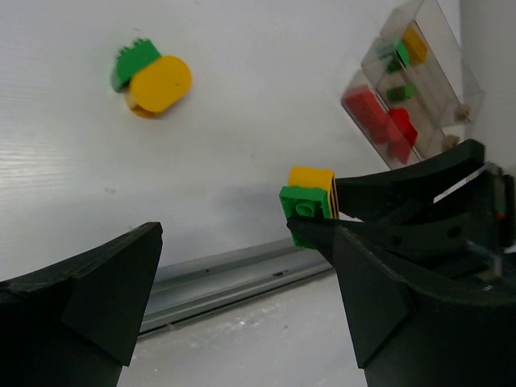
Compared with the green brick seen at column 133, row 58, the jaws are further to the right in the image.
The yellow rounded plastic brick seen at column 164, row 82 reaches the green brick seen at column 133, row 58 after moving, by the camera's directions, 0.9 inches to the left, 0.7 inches up and 0.6 inches back.
